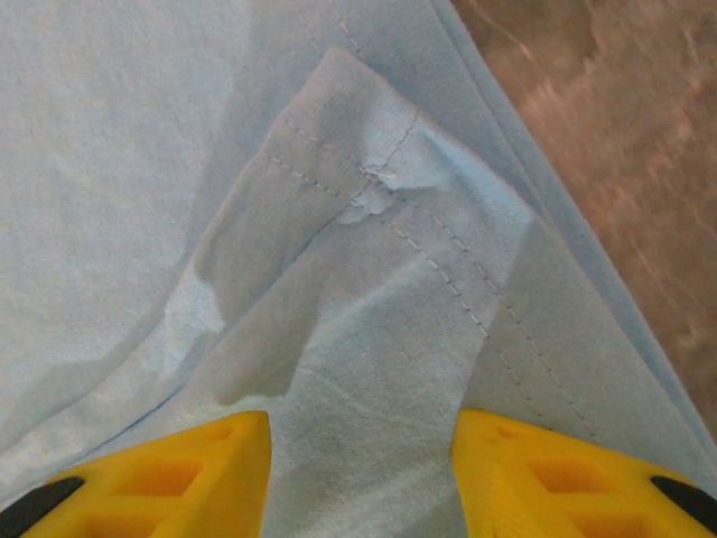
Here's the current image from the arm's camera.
What's the camera's distance to point (676,306) in millimeters? Roughly is fine. Leave out the unit.
82

What's the camera's distance to point (18,178) in millimeters? Roughly is fine. Leave out the unit.
113

What's the camera's distance to point (142,159) in millimeters? Roughly is fine. Leave out the unit.
104

What's the camera's distance to point (585,276) in millimeters? Roughly is fine. Leave out the unit.
84

What's the camera's distance to point (300,349) in millimeters? Roughly is fine. Leave out the unit.
97

